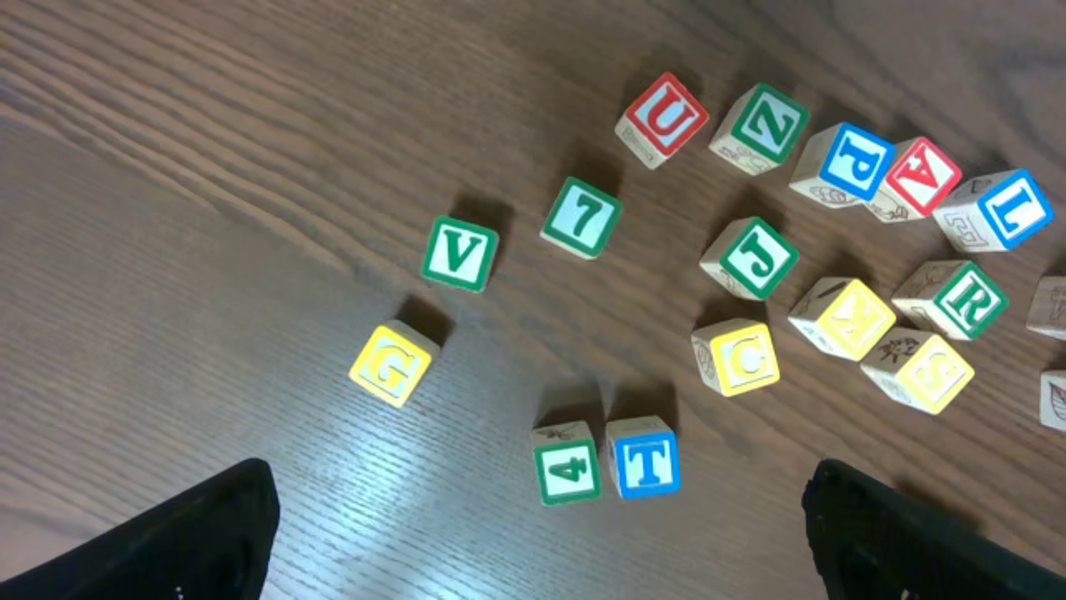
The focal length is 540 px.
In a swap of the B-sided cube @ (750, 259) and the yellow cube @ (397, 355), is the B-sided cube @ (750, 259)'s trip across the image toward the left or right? Left
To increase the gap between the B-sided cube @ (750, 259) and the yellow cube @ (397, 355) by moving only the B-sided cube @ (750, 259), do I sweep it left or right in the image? Right
